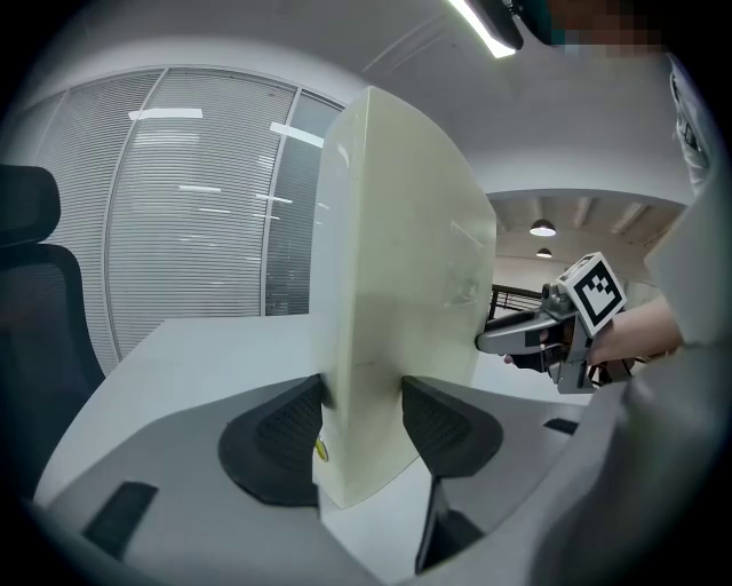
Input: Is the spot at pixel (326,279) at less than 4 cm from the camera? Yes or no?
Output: no
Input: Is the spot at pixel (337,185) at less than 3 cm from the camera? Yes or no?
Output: no
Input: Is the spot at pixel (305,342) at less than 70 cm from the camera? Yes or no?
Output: yes
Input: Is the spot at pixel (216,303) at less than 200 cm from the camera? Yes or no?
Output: yes
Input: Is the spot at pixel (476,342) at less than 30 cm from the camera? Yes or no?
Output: yes
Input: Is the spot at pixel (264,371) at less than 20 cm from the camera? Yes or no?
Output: no
